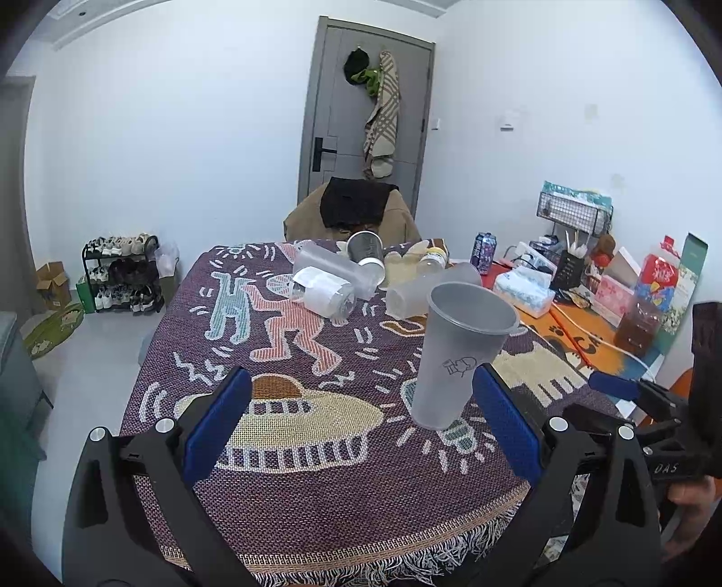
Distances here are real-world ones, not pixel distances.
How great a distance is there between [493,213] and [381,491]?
1419mm

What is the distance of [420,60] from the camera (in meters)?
1.53

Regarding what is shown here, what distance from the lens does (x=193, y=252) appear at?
1717 millimetres

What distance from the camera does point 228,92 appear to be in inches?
51.72

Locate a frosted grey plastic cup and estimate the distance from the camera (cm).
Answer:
(460, 352), 21.4 cm

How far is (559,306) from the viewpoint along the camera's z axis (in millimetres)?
625

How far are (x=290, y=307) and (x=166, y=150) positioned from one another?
5.716ft

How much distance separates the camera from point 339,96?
5.062 ft

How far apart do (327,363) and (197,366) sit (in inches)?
7.03

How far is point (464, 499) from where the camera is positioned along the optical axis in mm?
197

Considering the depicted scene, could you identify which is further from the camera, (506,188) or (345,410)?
(506,188)

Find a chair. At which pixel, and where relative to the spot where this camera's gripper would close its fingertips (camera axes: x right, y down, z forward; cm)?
(396, 223), offset (14.3, -29.8, 95.8)

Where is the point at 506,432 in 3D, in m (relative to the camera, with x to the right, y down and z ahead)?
(0.051, 0.050, 0.079)

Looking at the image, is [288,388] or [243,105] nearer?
[288,388]

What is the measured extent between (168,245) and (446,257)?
1852mm

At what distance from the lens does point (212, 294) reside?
474 mm

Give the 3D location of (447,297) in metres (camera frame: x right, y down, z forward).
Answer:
(0.085, 0.008, 0.265)

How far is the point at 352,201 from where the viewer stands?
1163mm

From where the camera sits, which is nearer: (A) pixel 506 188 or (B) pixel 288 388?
(B) pixel 288 388

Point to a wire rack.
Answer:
(573, 210)
